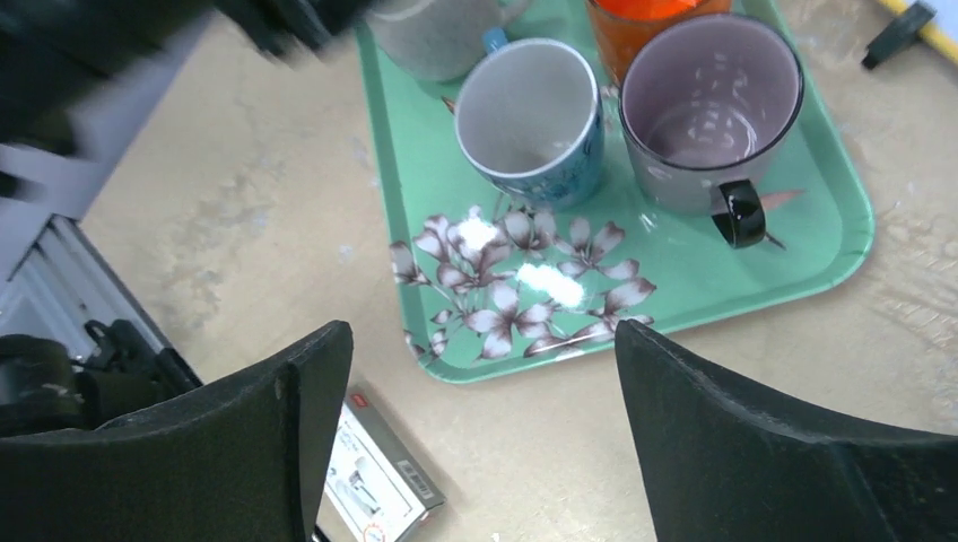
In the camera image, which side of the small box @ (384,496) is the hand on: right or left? right
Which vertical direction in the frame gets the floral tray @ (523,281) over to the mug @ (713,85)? up
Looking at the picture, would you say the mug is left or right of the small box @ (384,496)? right
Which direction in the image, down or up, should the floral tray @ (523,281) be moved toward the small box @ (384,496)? down
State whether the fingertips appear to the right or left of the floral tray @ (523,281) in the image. left
